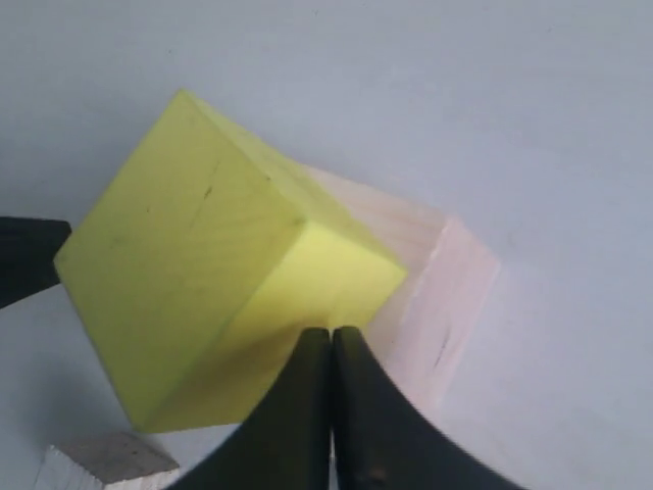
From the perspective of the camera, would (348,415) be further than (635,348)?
No

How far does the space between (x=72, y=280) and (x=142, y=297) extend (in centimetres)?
3.0

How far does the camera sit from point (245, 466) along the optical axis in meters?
0.066

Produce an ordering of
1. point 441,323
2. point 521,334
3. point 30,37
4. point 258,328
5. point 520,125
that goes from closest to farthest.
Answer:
point 258,328 → point 441,323 → point 521,334 → point 520,125 → point 30,37

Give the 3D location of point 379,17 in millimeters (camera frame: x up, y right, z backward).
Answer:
(115, 30, -281)

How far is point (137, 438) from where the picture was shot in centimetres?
29.6

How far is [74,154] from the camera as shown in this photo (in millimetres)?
403

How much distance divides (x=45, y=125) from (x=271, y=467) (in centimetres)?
45.3

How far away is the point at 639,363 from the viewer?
186 mm

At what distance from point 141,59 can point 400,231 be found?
1.023ft

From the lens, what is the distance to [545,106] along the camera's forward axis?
22.4 centimetres

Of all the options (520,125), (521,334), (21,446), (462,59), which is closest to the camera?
(521,334)

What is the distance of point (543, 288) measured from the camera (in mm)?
207

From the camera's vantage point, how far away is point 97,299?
0.133 meters

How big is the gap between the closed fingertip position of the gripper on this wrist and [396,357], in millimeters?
44

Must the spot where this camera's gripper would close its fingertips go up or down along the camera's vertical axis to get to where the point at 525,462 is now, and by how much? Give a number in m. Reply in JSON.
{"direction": "down", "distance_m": 0.058}

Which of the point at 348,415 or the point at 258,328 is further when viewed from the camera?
the point at 258,328

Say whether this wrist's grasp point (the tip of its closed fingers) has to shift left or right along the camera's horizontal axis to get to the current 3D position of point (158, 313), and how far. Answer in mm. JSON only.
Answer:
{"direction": "left", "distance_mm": 41}

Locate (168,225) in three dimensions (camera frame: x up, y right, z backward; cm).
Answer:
(0.0, -3.9, -12.6)

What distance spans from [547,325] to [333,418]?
0.435 feet

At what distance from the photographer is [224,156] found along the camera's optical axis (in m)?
0.122

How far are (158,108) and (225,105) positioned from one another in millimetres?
65

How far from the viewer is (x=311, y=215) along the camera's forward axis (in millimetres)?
110

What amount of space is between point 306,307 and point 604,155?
0.506 feet

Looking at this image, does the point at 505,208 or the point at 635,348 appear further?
the point at 505,208

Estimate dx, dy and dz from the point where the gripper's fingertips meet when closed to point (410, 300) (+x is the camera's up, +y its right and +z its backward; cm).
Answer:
(1.1, 2.4, -3.2)

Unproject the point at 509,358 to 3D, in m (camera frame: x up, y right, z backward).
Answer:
(-0.055, 0.076, -0.208)
